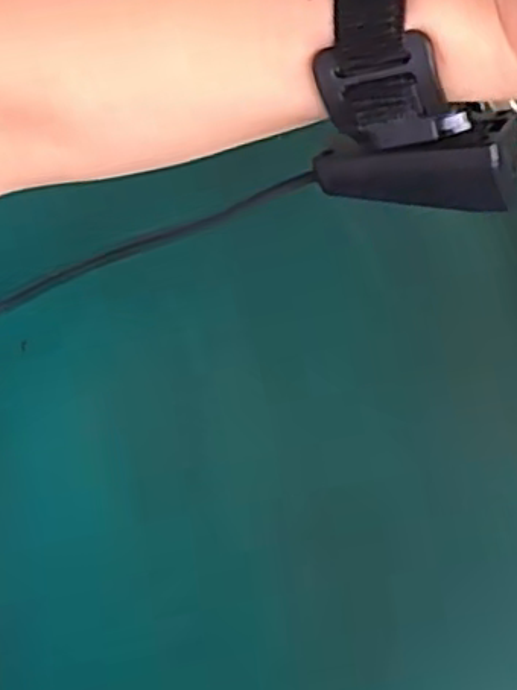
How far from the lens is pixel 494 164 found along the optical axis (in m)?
0.278

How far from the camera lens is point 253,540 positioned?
0.433 m

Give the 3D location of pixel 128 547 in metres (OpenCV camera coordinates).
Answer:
(-0.063, 0.099, 0.437)

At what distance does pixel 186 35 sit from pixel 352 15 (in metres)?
0.054

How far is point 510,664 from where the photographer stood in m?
0.370

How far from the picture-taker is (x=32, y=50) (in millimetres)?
273

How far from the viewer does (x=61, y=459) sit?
0.440m

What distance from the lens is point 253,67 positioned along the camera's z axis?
262mm

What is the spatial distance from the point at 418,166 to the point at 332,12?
6.8 centimetres

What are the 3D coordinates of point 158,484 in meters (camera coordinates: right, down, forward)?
(-0.049, 0.069, 0.441)

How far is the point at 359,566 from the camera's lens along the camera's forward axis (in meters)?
0.416

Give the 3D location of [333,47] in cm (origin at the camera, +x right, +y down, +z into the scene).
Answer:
(2.3, -8.8, 25.0)

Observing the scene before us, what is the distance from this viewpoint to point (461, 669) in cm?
37.7

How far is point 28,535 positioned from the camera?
0.433 meters
